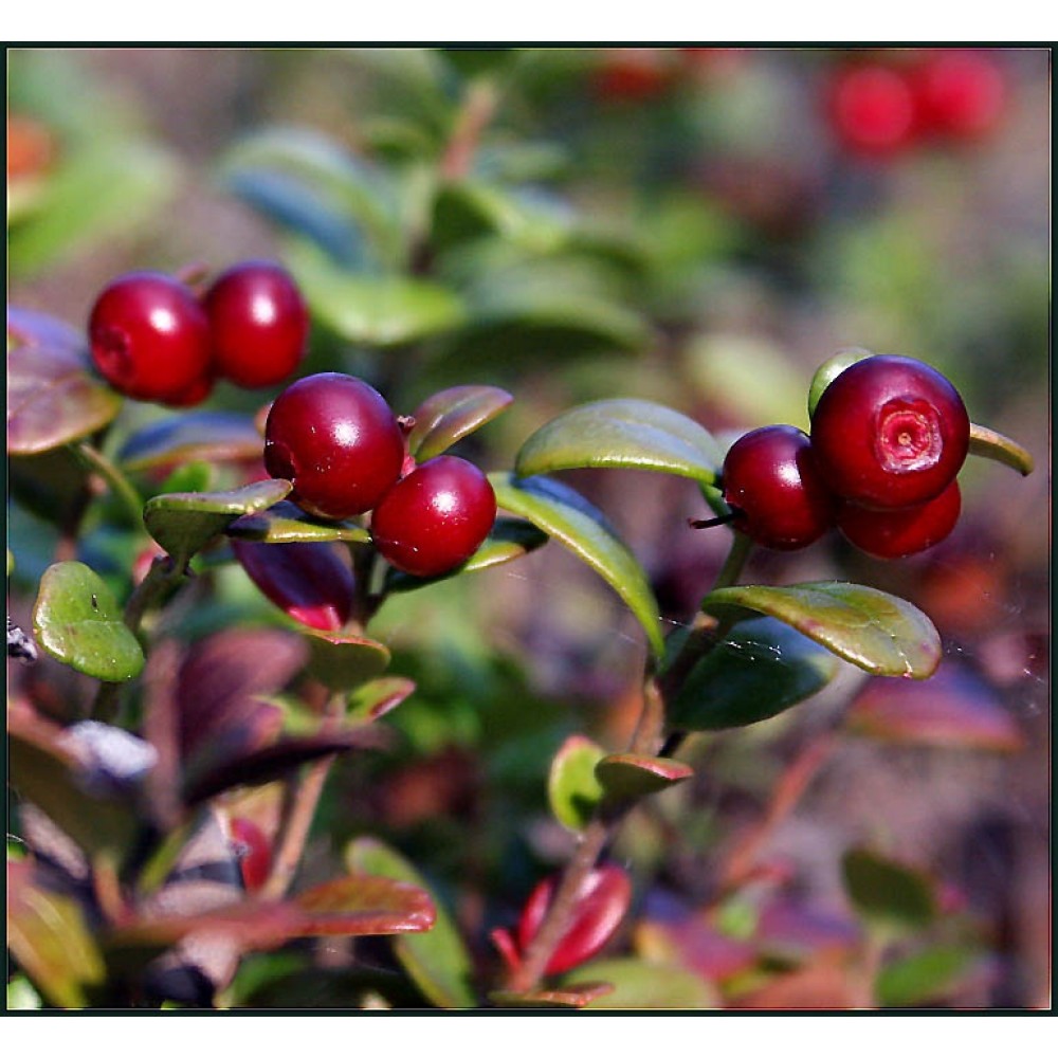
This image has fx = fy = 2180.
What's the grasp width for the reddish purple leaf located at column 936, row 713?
roughly 0.7 centimetres
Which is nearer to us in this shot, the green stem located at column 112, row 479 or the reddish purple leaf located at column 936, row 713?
the green stem
